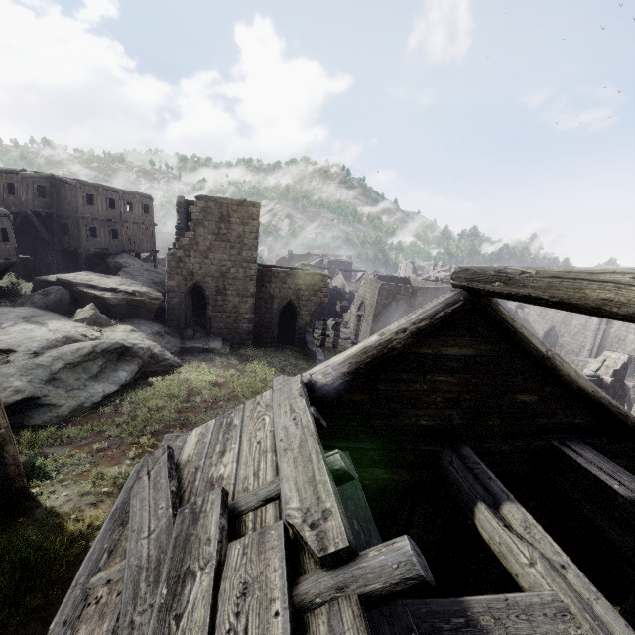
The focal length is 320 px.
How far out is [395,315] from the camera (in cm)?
3572

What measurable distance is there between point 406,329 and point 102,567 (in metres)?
4.27

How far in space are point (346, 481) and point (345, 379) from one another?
6.24ft

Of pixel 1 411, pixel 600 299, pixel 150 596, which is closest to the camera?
pixel 150 596

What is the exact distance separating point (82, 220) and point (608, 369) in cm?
3928

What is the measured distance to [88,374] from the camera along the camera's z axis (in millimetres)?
13477

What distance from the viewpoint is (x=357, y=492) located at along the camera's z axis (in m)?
3.91

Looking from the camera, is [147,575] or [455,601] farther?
[455,601]

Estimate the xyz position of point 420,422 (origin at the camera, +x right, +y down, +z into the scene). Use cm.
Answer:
(166, 169, 512)

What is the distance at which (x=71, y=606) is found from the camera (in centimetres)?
261

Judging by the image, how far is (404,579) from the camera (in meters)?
1.87

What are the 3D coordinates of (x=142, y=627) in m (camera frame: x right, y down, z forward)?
(-1.21, 2.15, 2.20)

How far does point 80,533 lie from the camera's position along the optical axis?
22.9 ft

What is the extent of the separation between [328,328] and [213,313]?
19101mm

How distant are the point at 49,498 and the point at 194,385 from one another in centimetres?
796

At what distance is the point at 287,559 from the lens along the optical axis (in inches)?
83.6

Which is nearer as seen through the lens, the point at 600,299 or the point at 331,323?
the point at 600,299

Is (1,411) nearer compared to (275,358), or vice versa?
(1,411)

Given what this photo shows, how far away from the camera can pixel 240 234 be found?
870 inches

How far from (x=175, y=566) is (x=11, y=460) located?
7569mm

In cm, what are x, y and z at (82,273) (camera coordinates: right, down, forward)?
(-1605, -302, 2172)

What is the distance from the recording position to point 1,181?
2461 cm

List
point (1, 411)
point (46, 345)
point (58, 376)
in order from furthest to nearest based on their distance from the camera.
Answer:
point (46, 345) → point (58, 376) → point (1, 411)
